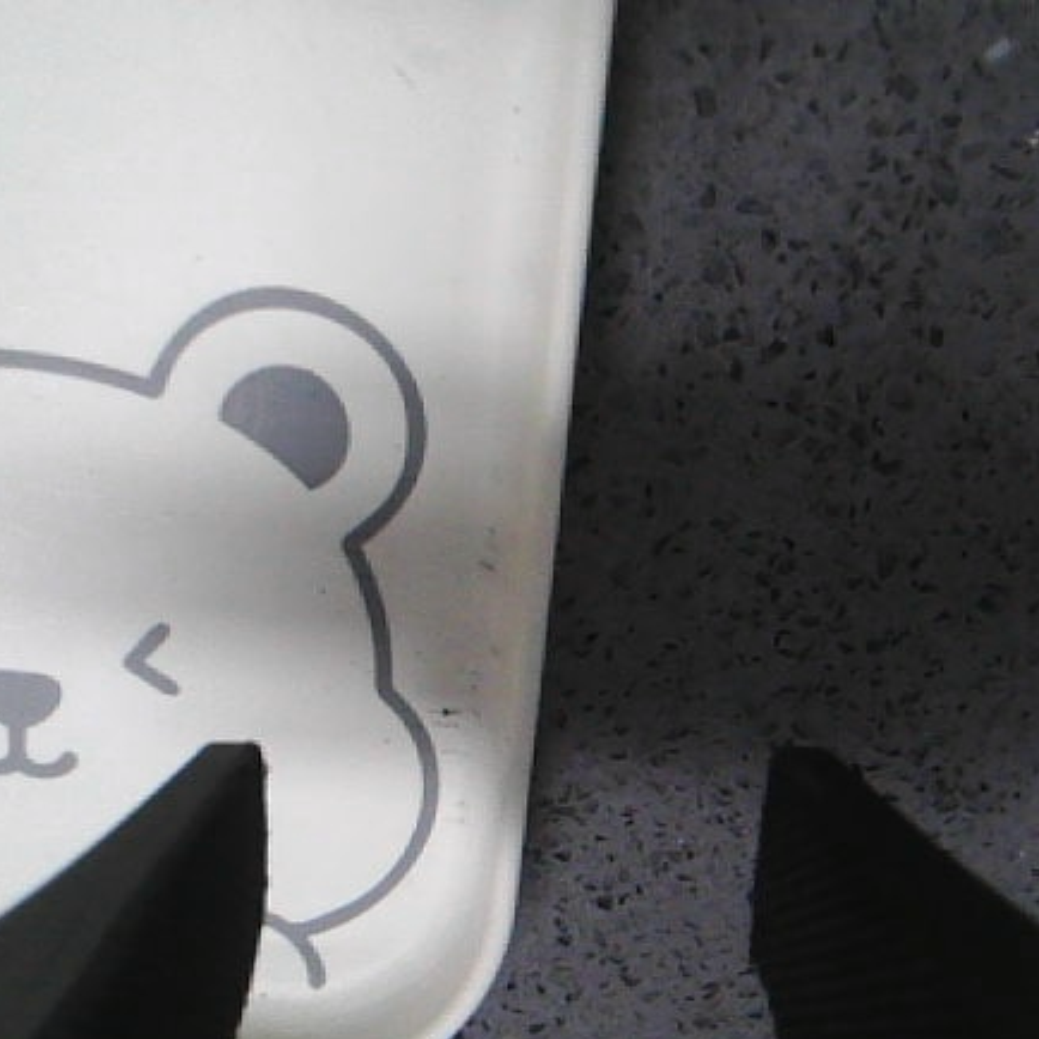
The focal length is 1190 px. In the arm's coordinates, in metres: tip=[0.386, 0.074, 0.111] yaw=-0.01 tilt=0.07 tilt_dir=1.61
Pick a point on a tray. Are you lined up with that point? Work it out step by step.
Tray: pixel (168, 310)
Spot straight below the gripper: (516, 664)
Offset right in the picture ≈ -0.045 m
Offset up in the picture ≈ 0.046 m
Picture right, in the arm's axes = (cos(yaw), sin(yaw)) = (cos(-0.01), sin(-0.01)) = (1.000, -0.010)
Picture up, in the arm's axes = (-sin(yaw), cos(yaw)) = (0.010, 1.000)
Move = offset right × picture right + offset up × picture up = -0.045 × (1.000, -0.010) + 0.046 × (0.010, 1.000) = (-0.045, 0.046) m
Target = tip + move = (0.386, 0.074) + (-0.045, 0.046) = (0.341, 0.120) m
Length of the move = √((-0.045)² + 0.046²) = 0.064 m
Lined up (within 0.02 m)? 0.064 ≥ 0.02, so no
